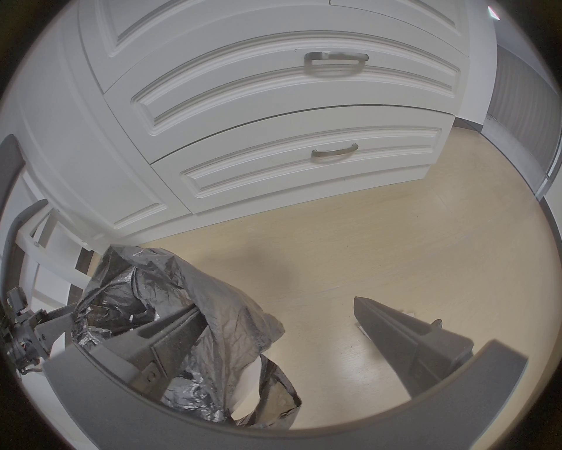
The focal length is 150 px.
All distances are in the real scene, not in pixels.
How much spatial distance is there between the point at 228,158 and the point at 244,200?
0.439 ft

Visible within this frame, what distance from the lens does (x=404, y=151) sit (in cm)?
31.5

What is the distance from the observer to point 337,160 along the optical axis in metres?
0.332

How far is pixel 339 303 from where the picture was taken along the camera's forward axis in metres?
0.288

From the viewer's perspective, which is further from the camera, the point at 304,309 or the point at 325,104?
the point at 304,309

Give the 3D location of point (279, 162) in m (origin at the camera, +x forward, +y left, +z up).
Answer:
(0.317, 0.004, 0.136)

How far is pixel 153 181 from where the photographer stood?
0.288 meters

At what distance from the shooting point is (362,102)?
0.218 meters

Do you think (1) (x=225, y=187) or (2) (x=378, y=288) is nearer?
(2) (x=378, y=288)

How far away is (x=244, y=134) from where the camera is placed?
9.98 inches

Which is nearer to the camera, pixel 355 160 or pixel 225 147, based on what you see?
pixel 225 147

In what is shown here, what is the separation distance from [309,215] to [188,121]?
36.1 cm

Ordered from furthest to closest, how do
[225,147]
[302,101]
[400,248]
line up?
[400,248], [225,147], [302,101]

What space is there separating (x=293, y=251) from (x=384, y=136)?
35.6cm

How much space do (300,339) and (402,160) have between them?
1.709ft

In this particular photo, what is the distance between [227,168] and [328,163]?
231 millimetres

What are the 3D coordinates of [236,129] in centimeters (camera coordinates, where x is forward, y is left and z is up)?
(24.3, 8.2, 17.3)

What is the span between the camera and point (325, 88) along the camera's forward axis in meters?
0.198

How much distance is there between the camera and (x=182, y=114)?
0.647 feet

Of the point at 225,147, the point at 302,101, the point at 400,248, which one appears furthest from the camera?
the point at 400,248

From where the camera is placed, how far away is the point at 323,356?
23.5cm

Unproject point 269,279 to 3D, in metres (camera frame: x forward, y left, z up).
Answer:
(0.347, 0.027, -0.130)

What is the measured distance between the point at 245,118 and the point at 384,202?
430 millimetres
